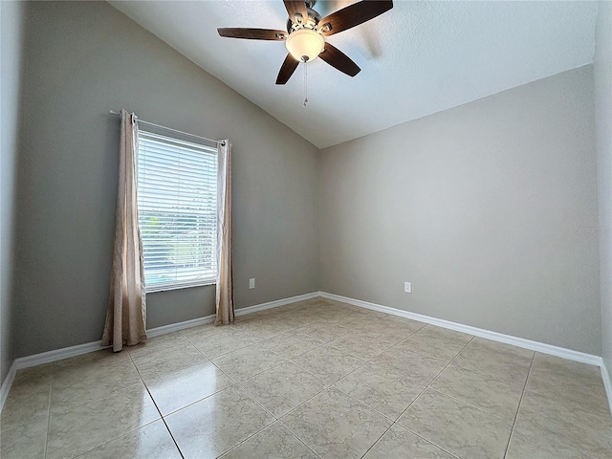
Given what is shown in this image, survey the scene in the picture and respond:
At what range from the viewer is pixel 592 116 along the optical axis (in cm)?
199

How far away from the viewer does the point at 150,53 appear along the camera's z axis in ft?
8.41

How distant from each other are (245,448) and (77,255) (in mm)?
2086

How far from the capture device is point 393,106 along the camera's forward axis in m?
2.88

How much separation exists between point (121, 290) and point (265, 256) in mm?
1643

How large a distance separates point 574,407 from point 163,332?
3253mm

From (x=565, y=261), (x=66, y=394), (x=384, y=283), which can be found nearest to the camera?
(x=66, y=394)

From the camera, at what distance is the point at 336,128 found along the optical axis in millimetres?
3518

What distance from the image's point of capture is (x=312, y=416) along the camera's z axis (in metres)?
1.39

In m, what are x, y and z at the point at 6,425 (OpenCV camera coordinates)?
(-1.60, 1.04, 1.32)

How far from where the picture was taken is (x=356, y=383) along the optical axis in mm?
1707

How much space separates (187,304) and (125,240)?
3.09 ft

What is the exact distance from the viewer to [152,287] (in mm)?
2486

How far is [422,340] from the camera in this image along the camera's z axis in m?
2.40

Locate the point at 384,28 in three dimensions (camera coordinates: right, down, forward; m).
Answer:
(0.65, -1.66, 2.04)

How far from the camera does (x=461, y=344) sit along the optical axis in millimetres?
2314

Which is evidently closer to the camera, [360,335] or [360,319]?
[360,335]

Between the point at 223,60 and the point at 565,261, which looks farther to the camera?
the point at 223,60

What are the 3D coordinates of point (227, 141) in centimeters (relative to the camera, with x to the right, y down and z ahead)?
(-93, -105, 293)

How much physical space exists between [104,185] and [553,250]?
4.02 meters

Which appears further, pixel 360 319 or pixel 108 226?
pixel 360 319

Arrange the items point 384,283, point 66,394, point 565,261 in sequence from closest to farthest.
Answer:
1. point 66,394
2. point 565,261
3. point 384,283

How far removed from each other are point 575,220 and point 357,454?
2.45 meters
